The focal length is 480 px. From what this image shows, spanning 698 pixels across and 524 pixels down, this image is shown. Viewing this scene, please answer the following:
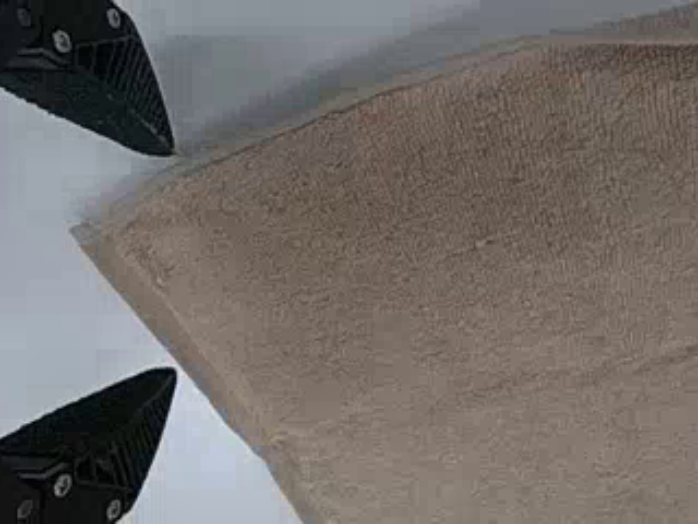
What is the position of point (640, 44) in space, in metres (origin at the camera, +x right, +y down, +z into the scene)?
(0.113, -0.084, 0.180)

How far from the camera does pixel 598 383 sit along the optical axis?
24.3 cm

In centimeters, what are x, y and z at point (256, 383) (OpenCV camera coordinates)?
(-4.9, 6.4, 25.1)

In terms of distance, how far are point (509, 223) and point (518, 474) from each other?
0.17m

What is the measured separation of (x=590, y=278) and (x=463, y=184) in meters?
0.08

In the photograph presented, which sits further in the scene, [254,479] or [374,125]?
[254,479]

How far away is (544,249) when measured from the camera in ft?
0.69

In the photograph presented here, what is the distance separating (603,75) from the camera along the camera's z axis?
0.610ft

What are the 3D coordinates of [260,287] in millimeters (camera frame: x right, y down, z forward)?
(-41, 12, 220)

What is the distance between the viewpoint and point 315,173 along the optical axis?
19.5 centimetres

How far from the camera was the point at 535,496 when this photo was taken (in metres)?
0.29

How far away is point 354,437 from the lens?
0.27 m

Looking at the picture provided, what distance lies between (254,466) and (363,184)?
19.2 cm

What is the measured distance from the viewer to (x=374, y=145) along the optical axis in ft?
0.62

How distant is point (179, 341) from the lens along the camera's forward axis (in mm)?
234

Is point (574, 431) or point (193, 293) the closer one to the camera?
point (193, 293)

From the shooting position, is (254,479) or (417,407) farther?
(254,479)

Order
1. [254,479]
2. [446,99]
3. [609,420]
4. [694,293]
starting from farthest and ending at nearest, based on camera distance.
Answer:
1. [254,479]
2. [609,420]
3. [694,293]
4. [446,99]

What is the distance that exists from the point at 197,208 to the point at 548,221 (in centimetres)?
15.3

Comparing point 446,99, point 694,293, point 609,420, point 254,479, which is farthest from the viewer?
point 254,479

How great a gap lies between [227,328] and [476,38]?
173mm

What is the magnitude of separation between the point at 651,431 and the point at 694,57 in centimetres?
19.3

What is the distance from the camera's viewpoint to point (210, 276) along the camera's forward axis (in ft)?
0.72
